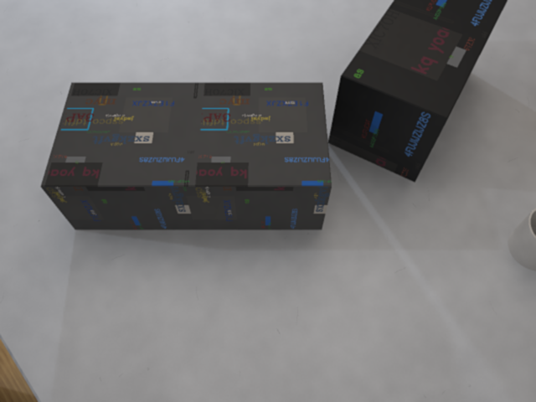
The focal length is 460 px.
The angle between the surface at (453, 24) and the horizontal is 0 degrees.
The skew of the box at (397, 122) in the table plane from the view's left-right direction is 59 degrees.
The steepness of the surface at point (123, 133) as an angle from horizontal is 0 degrees.
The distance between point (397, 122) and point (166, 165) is 0.179 m.
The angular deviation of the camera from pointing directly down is 30 degrees.
